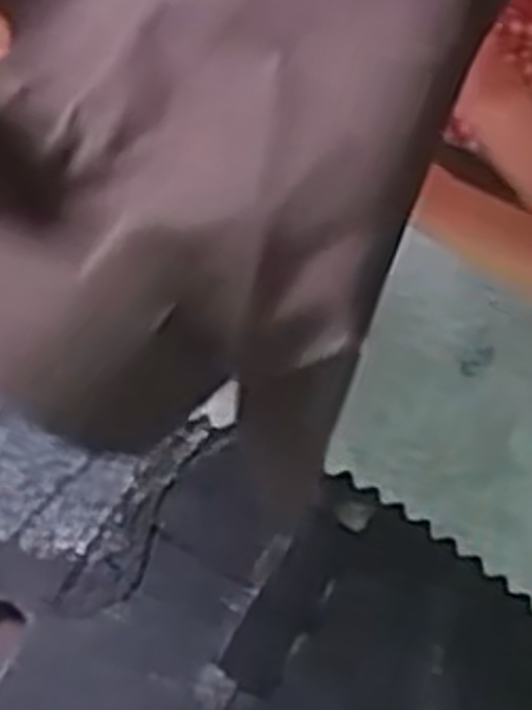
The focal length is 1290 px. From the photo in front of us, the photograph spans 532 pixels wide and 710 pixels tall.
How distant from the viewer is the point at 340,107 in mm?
200

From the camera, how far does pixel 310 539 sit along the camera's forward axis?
306mm

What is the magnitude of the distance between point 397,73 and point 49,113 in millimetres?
57

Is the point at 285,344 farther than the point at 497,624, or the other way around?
the point at 497,624

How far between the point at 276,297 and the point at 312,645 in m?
0.13

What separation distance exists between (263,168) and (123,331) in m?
0.03

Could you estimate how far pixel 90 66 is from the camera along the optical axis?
0.706 ft

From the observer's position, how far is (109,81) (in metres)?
0.21

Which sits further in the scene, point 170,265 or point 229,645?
point 229,645

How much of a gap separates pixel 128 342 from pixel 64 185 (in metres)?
0.03

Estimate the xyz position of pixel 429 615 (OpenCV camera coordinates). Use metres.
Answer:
(0.038, 0.059, 0.304)

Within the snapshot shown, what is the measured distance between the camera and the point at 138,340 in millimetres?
199

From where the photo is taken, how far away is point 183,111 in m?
0.21

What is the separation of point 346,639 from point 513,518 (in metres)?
0.05

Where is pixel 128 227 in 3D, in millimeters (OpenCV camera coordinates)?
(-21, -20, 200)

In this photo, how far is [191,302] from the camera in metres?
0.20

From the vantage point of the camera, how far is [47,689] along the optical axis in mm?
280

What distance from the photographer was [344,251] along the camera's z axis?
7.69 inches

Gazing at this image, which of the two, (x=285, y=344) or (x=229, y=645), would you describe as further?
(x=229, y=645)

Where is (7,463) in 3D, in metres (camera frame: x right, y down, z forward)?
(-0.058, 0.024, 0.309)
